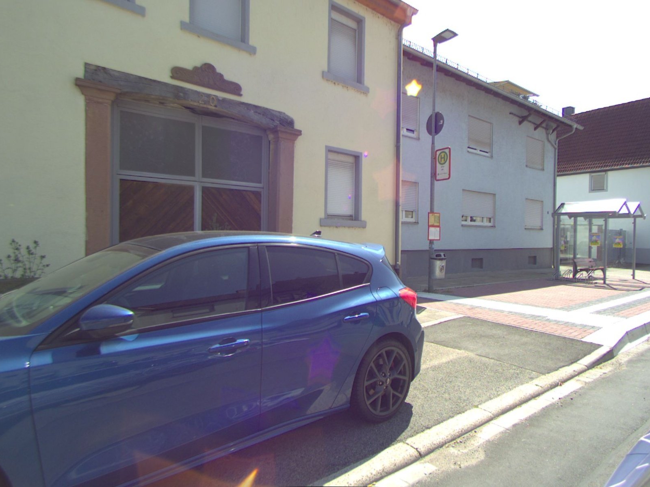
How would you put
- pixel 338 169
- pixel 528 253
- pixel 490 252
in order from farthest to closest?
1. pixel 528 253
2. pixel 490 252
3. pixel 338 169

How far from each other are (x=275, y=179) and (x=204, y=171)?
1.33 m

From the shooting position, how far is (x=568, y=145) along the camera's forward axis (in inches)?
1134

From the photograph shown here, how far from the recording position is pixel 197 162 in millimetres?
7088

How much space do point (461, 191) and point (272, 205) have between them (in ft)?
30.4

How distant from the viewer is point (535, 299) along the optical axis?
8.93 metres

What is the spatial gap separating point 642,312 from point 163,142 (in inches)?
356

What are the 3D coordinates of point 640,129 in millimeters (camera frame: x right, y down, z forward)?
(20004, -6983, 25324)

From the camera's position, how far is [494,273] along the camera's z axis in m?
15.1

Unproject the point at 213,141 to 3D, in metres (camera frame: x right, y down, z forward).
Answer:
(-2.02, -1.77, 7.27)

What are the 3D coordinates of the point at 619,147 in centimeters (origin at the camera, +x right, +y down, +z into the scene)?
(1885, -589, 2554)

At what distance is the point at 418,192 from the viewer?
44.1 ft

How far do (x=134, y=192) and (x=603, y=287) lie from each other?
39.6 ft

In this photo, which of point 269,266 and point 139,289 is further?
point 139,289

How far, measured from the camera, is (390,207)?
9784mm

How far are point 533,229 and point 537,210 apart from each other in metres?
0.97

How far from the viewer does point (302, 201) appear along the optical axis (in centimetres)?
813

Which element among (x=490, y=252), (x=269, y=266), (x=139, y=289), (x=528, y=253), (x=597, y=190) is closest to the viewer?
(x=269, y=266)

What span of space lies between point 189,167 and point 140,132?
91cm

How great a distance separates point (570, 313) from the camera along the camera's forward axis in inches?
282

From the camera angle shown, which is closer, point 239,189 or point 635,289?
point 239,189

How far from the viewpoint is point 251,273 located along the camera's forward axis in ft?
8.39

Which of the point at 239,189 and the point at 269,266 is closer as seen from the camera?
the point at 269,266
